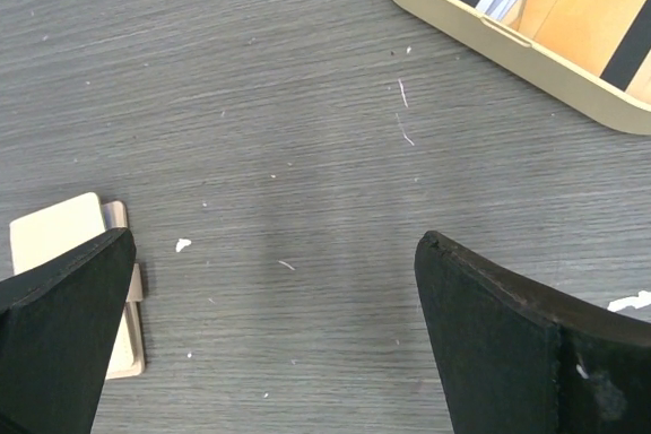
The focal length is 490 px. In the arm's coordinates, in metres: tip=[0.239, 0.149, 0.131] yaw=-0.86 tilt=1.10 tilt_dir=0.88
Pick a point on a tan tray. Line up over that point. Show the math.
Tan tray: at (510, 33)
Spot straight below the gripper: (341, 259)
Gap right in the image ~ 0.086 m
Gap up in the image ~ 0.096 m
Image right, in the arm's axes = (cos(yaw), sin(yaw)) = (cos(-0.86), sin(-0.86)) = (0.652, -0.758)
Image up, in the arm's axes = (-sin(yaw), cos(yaw)) = (0.758, 0.652)
Move = gap right * image right + gap up * image up = 0.086 * (0.652, -0.758) + 0.096 * (0.758, 0.652) = (0.129, -0.003) m
New position = tip + move = (0.239, 0.149) + (0.129, -0.003) = (0.368, 0.146) m
Distance to move = sqrt(0.129**2 + (-0.003)**2) = 0.129 m
Lined up to begin with (within 0.02 m)? 0.129 >= 0.02, so no
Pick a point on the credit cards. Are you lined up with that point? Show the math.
Credit cards: at (598, 1)
Spot straight below the gripper: (341, 259)
Gap right in the image ~ 0.133 m
Gap up in the image ~ 0.123 m
Image right, in the arm's axes = (cos(yaw), sin(yaw)) = (cos(-0.86), sin(-0.86)) = (0.652, -0.758)
Image up, in the arm's axes = (-sin(yaw), cos(yaw)) = (0.758, 0.652)
Move = gap right * image right + gap up * image up = 0.133 * (0.652, -0.758) + 0.123 * (0.758, 0.652) = (0.180, -0.021) m
New position = tip + move = (0.239, 0.149) + (0.180, -0.021) = (0.419, 0.128) m
Distance to move = sqrt(0.180**2 + (-0.021)**2) = 0.181 m
Lined up (within 0.02 m)? 0.181 >= 0.02, so no
